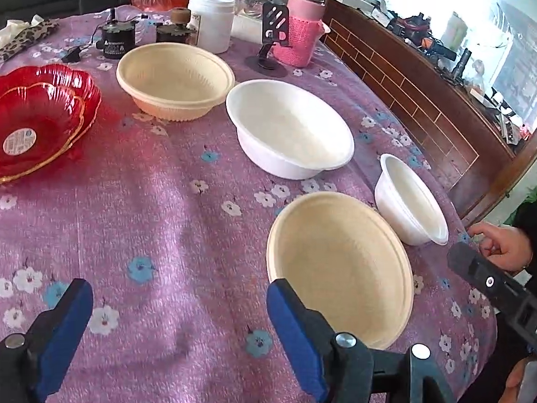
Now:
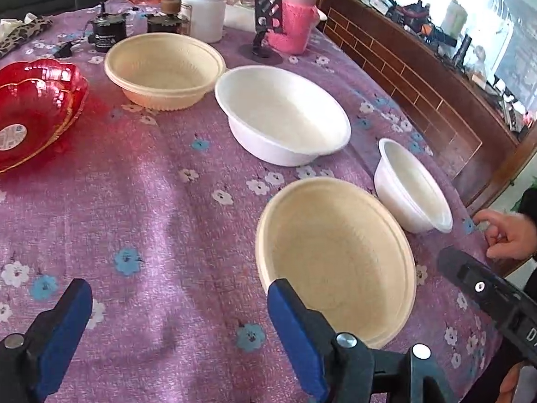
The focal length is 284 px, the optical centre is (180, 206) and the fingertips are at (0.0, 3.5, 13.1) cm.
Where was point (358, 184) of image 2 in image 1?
[359, 198]
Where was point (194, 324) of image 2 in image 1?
[206, 331]
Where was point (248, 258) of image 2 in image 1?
[256, 268]
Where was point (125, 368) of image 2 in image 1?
[140, 373]
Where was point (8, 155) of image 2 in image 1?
[18, 160]
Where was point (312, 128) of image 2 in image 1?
[316, 142]
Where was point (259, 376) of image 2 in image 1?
[267, 380]
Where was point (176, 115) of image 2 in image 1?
[185, 126]
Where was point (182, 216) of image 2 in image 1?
[194, 226]
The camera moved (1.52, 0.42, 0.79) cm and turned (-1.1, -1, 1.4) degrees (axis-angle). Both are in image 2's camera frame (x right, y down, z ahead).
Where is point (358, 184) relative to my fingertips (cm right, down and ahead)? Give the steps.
Match in image 1: (359, 198)
Lens distortion: too large to triangulate
Depth: about 27.0 cm
Right of the camera: about 19.8 cm
Down from the camera: about -2.4 cm
From the fingertips = (right, down, depth) - fingertips = (19.8, -2.4, 27.0) - (0.0, 3.5, 13.1) = (19.8, -5.9, 13.9) cm
If I closed now, would that point be between the fingertips? no
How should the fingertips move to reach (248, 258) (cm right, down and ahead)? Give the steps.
Match in image 1: (256, 268)
Lens distortion: too large to triangulate
Depth: about 22.6 cm
Right of the camera: about 5.6 cm
Down from the camera: about 4.3 cm
From the fingertips = (right, down, depth) - fingertips = (5.6, 4.3, 22.6) - (0.0, 3.5, 13.1) = (5.6, 0.8, 9.5) cm
If I closed now, would that point be between the fingertips? no
